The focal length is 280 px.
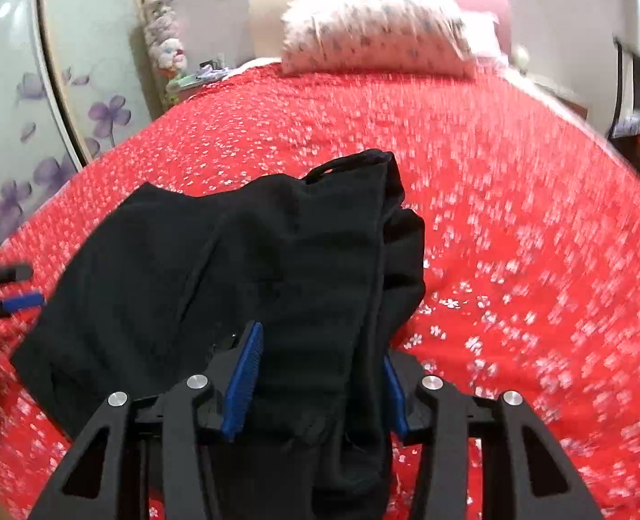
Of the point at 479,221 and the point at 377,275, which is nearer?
the point at 377,275

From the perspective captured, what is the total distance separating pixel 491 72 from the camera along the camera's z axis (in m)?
0.89

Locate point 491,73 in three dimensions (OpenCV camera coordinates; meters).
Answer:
(0.776, -0.837, 0.877)

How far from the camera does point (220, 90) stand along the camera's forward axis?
2.776ft

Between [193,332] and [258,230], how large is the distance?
7.2 centimetres

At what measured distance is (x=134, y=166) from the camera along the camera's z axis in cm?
45.5

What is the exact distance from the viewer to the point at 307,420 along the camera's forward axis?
0.09 metres

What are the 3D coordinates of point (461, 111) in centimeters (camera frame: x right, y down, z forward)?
(30.0, -31.3, 47.8)

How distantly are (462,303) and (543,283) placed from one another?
85 millimetres

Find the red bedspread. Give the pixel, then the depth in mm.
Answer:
(521, 216), 234 mm

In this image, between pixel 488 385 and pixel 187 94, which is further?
pixel 187 94

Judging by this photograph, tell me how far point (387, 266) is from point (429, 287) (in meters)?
0.08

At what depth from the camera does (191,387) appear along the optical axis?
0.07 meters

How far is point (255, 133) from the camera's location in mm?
465

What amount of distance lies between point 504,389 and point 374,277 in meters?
0.11

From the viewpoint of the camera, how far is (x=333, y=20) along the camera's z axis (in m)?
0.70

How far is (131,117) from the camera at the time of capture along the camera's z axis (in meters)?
1.46

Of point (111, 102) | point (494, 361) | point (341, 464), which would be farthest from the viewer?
point (111, 102)
